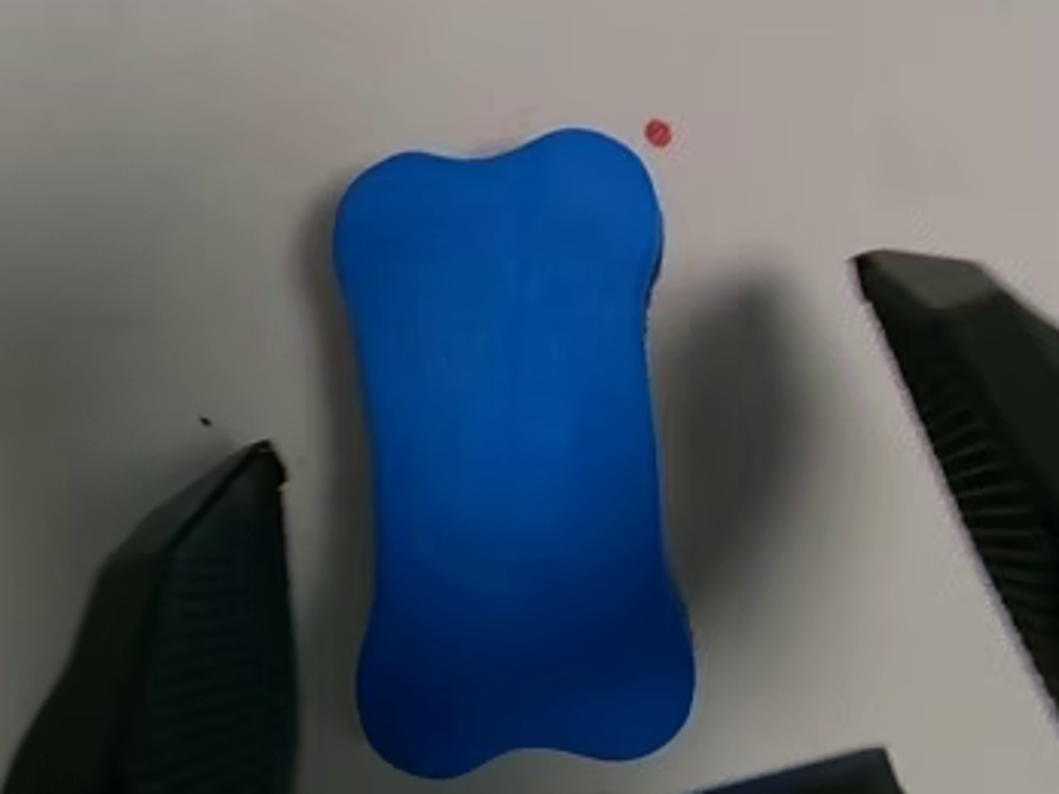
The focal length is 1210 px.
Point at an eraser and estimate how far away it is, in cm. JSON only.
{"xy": [511, 450], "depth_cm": 14.7}
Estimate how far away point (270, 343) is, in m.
0.161
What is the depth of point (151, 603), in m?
0.096
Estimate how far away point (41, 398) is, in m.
0.159
